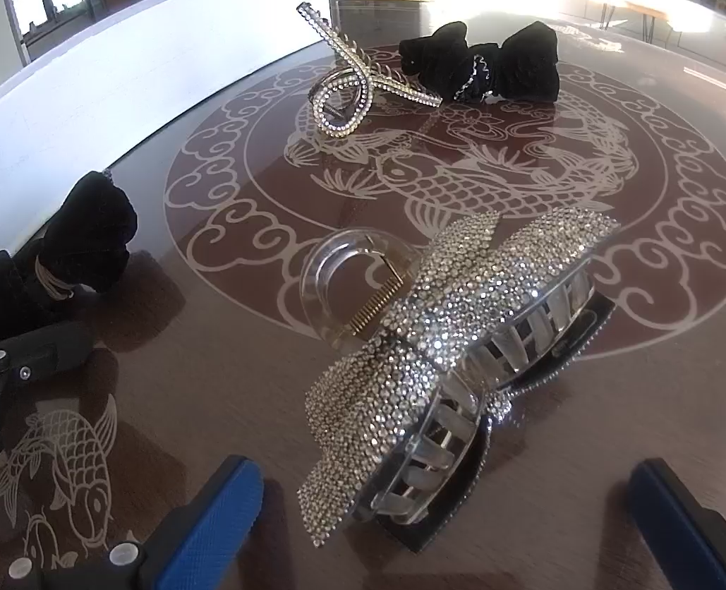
[request] Please tell me whether the silver rhinestone bow at (434, 360) or point (418, 220) is farther from the camera.
[reply] That's point (418, 220).
[request] How do point (174, 568) and point (250, 370) compare, which is closer to the camera?
[reply] Point (174, 568) is nearer.
[request] Can you estimate how far point (615, 113) is from the silver rhinestone bow at (434, 360) (inches)? A rough figure will do.
[reply] About 10 inches, straight-line.
